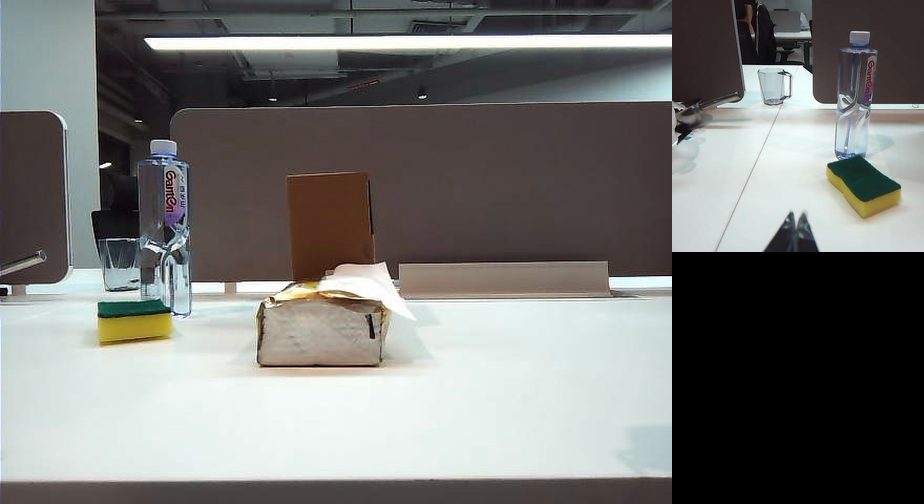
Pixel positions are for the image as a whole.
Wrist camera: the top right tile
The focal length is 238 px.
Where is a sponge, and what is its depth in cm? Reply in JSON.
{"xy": [864, 184], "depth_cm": 35.0}
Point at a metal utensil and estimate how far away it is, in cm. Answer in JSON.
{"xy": [705, 105], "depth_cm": 59.5}
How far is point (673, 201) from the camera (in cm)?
35.8
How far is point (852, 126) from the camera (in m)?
0.430
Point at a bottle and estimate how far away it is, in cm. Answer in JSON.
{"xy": [855, 94], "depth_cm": 40.1}
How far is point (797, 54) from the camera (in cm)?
354.4
